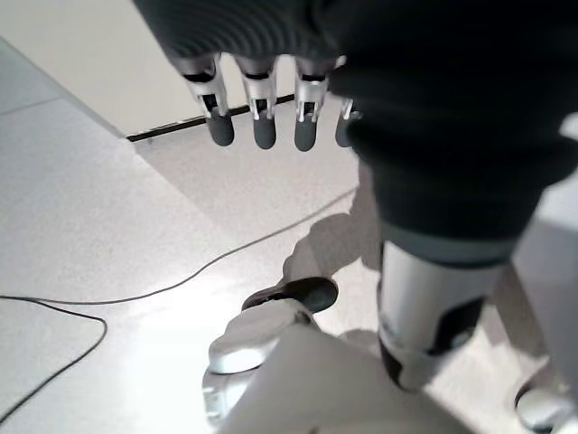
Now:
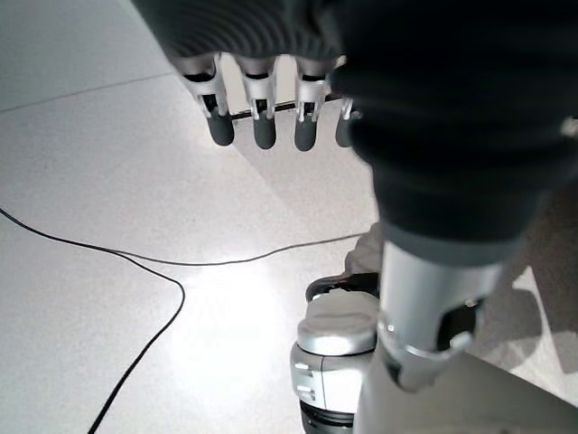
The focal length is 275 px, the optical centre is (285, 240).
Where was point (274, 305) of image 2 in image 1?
[210, 329]
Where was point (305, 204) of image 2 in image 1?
[232, 218]
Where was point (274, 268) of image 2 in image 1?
[205, 289]
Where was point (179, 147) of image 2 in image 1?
[87, 173]
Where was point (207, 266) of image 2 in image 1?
[131, 298]
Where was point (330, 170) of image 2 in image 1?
[254, 181]
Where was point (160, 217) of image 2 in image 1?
[72, 252]
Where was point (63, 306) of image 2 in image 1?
out of view
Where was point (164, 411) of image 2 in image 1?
out of view
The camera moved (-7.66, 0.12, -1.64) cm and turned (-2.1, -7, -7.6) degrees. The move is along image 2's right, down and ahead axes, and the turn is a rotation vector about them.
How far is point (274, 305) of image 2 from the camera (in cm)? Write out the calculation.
In image 1: (210, 329)
Lens distortion: small
Without the rotation = (210, 329) rotated by (2.1, 7, 7.6) degrees = (236, 308)
Disparity in x = 236 - 274 = -38 px
Pixels from centre = 236 - 285 = -49 px
Depth = (focal length * move right - pixels from centre * move ahead) / disparity = (275 * (-7.66) - (-49) * (-1.64)) / (-38) = (-2106.5 - 80.36) / (-38) = -2186.86 / (-38) = 57.5 cm
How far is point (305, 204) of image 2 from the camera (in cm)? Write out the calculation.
In image 1: (232, 218)
Lens distortion: small
Without the rotation = (232, 218) rotated by (2.1, 7, 7.6) degrees = (270, 204)
Disparity in x = 270 - 305 = -35 px
Pixels from centre = 270 - 285 = -15 px
Depth = (focal length * move right - pixels from centre * move ahead) / disparity = (275 * (-7.66) - (-15) * (-1.64)) / (-35) = (-2106.5 - 24.6) / (-35) = -2131.1 / (-35) = 60.9 cm
